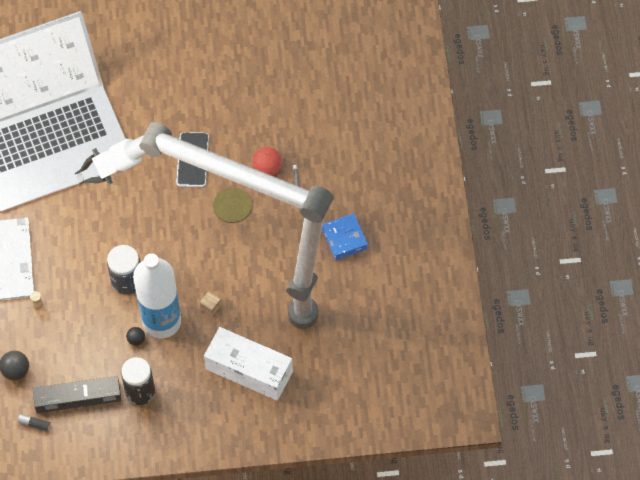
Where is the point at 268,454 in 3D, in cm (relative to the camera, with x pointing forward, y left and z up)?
(511.7, 11.3, -47.0)

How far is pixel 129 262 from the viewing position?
5.203 metres

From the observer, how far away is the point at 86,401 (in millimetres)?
5149

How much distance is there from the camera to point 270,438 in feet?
16.843

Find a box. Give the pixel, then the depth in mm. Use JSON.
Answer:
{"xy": [248, 363], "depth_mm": 5133}

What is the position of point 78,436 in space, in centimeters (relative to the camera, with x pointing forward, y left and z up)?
(514.1, 53.2, -43.3)

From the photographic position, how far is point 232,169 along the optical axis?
190.90 inches

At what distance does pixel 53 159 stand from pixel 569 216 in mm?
1599

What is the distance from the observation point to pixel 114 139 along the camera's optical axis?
5.461m

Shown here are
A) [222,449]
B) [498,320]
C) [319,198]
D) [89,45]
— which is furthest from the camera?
[498,320]

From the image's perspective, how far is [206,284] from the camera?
5304 millimetres

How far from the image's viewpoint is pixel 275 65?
218.90 inches

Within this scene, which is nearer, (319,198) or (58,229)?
(319,198)

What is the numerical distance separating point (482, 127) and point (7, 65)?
5.240 feet

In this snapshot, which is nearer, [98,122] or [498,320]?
[98,122]

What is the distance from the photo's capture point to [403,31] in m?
5.598

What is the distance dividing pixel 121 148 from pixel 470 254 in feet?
2.823

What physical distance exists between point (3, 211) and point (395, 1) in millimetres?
1075
